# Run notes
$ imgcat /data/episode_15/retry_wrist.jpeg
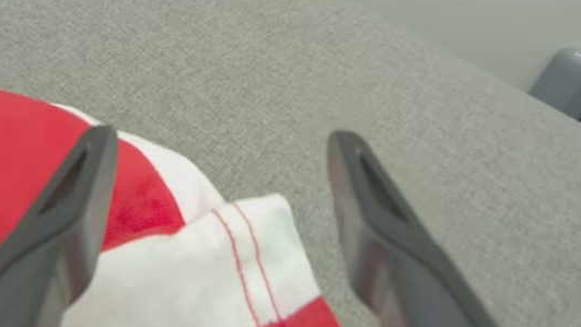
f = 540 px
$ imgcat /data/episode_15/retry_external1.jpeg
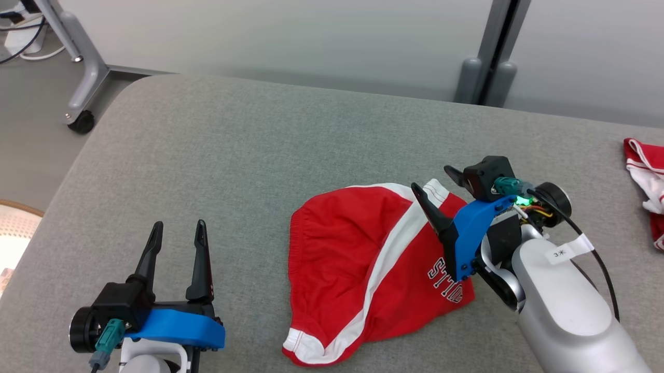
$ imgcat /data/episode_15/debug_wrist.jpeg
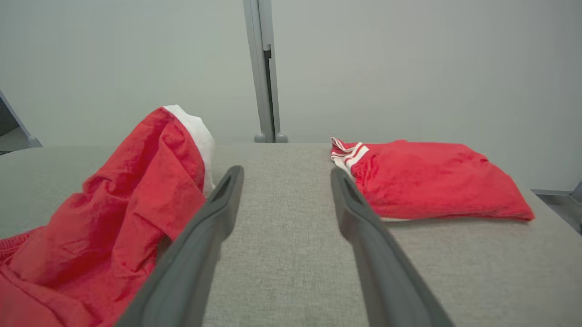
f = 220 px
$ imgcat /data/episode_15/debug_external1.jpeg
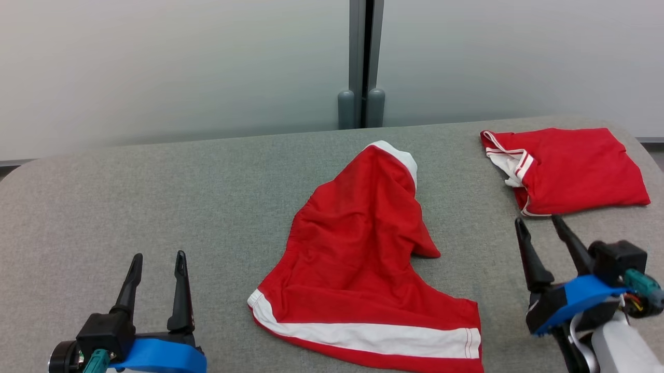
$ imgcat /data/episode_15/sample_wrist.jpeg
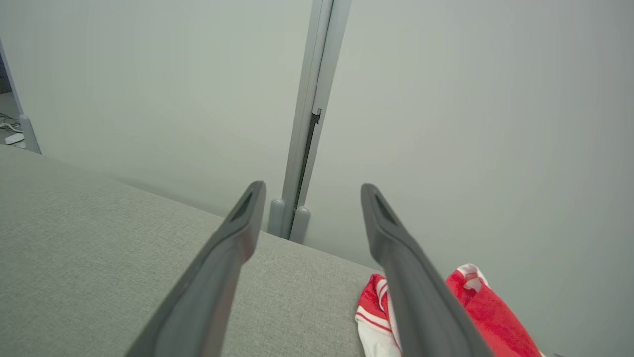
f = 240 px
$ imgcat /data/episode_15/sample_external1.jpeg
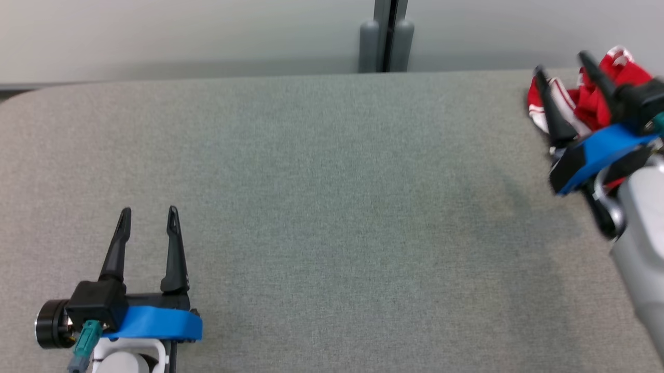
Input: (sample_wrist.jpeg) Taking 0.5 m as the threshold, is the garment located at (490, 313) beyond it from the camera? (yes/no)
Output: no
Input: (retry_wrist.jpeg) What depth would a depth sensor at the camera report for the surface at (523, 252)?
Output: ~0.245 m
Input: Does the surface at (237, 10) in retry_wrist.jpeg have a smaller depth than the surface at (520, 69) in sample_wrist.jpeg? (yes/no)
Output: yes
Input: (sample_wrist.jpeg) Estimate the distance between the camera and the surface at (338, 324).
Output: ~0.260 m
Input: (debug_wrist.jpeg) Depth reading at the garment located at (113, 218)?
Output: ~0.205 m
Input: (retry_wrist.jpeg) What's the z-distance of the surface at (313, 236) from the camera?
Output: ~0.226 m
